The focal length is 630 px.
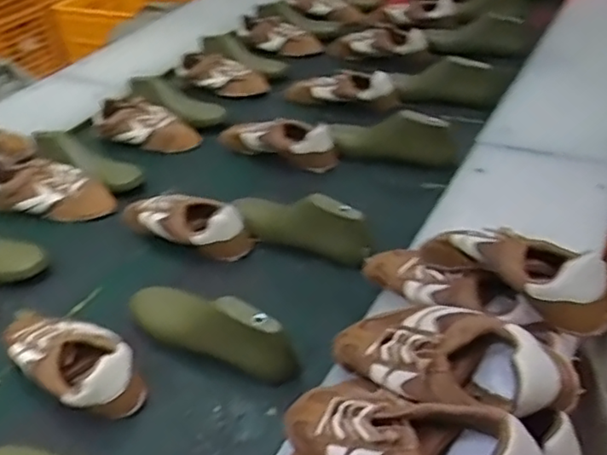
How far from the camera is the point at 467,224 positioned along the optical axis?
1.166 metres

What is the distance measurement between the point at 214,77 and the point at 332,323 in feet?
2.724

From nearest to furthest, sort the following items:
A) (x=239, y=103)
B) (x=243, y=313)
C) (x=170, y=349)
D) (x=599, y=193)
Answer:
(x=243, y=313), (x=170, y=349), (x=599, y=193), (x=239, y=103)

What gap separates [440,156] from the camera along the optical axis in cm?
113.0

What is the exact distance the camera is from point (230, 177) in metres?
1.313

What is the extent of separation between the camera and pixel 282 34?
171.2cm

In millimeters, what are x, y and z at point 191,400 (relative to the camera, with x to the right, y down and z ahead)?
(-138, 214, 784)

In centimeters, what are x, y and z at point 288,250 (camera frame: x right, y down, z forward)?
(-2.3, 3.5, 97.9)

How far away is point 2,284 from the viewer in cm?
101.6

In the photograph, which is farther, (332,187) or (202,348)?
(332,187)

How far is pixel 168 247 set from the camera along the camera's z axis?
102.1 centimetres

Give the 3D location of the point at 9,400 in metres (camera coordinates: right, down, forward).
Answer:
(-0.374, 0.221, 0.811)

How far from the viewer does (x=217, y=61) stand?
1498 mm

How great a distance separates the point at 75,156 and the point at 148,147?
158mm

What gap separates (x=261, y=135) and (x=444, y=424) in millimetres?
765

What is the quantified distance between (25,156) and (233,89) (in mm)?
490

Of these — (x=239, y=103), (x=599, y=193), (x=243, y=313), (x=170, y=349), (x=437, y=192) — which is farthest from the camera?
(x=239, y=103)

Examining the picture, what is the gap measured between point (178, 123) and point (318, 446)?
2.925 feet

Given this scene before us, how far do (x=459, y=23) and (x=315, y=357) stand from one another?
118.2 cm

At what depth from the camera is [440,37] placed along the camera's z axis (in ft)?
6.067

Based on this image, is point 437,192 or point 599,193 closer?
point 599,193

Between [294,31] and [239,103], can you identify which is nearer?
[239,103]

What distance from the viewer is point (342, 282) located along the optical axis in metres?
0.907
